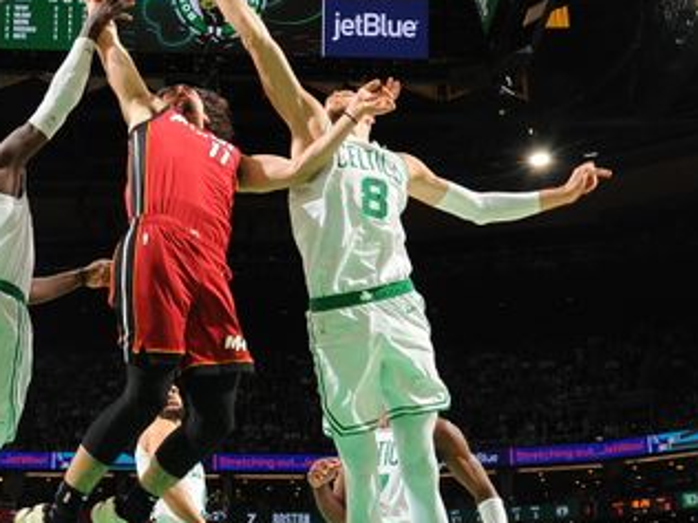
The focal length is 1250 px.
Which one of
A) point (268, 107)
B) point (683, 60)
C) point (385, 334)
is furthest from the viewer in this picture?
point (683, 60)

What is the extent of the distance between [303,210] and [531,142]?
62.7ft

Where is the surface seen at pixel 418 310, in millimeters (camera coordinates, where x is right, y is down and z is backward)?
(298, 211, -5482)

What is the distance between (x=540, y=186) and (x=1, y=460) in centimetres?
1479

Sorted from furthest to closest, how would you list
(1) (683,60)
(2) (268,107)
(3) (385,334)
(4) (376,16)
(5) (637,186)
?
(5) (637,186), (1) (683,60), (2) (268,107), (4) (376,16), (3) (385,334)

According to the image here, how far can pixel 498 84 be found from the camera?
11415 millimetres

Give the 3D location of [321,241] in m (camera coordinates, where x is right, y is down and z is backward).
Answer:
(-0.12, -0.09, -5.44)

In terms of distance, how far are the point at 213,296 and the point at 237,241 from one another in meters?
25.4

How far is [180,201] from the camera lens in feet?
16.5

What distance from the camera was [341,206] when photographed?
5.50 metres

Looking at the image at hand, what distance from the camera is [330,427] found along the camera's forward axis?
17.7 feet

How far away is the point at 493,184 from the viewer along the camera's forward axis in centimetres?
2741

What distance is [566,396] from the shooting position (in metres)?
34.1

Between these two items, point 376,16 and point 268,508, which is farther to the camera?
point 268,508

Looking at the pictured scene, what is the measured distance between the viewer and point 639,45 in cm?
1956

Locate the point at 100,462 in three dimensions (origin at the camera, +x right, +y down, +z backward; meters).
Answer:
(-0.96, 0.77, -4.78)

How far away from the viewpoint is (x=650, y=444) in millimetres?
31572

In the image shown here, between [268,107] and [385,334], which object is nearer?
[385,334]

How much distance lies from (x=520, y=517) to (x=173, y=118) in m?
30.3

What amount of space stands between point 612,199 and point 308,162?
26.4 m

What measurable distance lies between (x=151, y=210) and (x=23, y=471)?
1096 inches

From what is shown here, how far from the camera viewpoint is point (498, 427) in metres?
33.1

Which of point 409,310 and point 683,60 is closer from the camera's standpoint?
point 409,310
